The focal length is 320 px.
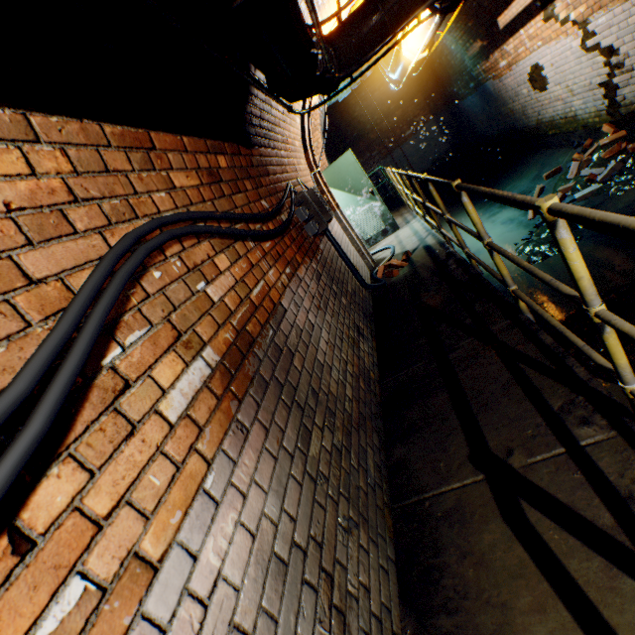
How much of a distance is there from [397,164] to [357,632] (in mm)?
14432

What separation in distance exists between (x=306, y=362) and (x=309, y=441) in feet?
1.76

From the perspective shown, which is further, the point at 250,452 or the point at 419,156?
the point at 419,156

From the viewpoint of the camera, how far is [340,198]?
24.8 feet

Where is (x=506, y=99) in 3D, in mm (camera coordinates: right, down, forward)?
(4667, -5378, 7840)

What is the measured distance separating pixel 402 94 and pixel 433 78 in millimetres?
1147

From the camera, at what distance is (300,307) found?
242 cm

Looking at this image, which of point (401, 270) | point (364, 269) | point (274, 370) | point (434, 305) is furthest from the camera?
point (364, 269)

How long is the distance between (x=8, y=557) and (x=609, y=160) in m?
7.58

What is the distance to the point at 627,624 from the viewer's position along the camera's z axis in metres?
1.10

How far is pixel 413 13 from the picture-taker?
337cm

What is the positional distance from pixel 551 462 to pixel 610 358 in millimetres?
632

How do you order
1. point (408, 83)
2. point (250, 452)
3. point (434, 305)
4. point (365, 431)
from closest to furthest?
point (250, 452)
point (365, 431)
point (434, 305)
point (408, 83)

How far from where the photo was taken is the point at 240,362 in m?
1.48

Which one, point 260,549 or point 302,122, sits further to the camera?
point 302,122

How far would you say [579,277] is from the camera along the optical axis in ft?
4.09

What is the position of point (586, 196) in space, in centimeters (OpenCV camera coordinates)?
(429, -192, 505)

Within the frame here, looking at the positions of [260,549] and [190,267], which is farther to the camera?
[190,267]

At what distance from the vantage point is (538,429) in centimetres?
183

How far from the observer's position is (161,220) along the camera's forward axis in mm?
1335

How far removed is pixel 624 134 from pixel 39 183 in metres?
7.39

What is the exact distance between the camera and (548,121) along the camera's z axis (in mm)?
6828

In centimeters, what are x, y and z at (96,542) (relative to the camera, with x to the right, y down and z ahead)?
(-50, 51, 72)
